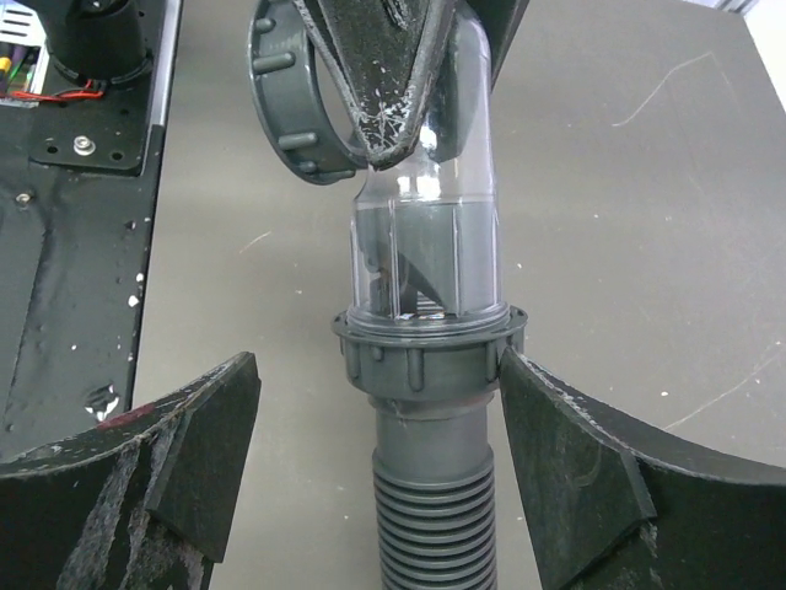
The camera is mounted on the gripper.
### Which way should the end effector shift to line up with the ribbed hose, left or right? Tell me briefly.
Hmm, right.

